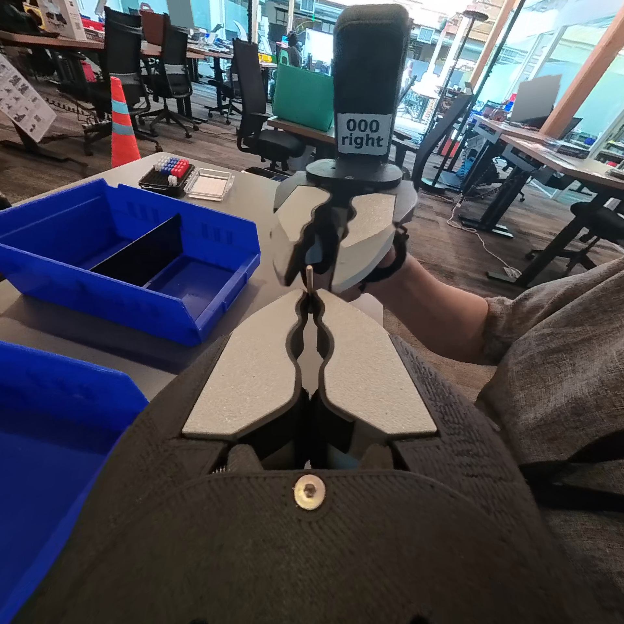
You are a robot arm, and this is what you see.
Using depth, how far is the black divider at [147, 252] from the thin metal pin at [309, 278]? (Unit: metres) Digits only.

0.386

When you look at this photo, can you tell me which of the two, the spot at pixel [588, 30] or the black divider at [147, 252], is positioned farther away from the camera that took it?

spot at pixel [588, 30]

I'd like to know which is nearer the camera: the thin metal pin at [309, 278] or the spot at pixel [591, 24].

thin metal pin at [309, 278]

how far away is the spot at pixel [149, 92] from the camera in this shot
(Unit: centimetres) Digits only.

316.5

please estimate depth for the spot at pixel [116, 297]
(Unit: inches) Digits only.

12.4

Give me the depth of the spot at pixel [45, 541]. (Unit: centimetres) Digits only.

21.0

